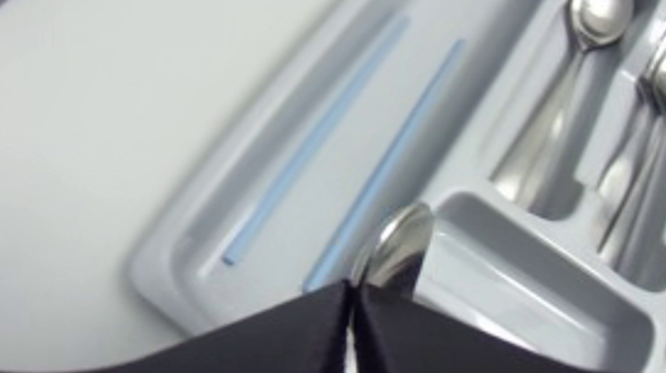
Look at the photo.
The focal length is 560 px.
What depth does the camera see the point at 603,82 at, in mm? 317
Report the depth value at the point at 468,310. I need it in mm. 224
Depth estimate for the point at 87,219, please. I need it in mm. 258
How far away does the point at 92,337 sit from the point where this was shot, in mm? 238
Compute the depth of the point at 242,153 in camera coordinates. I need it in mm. 238
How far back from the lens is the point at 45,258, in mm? 248
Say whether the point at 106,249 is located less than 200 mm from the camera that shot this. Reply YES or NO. NO.
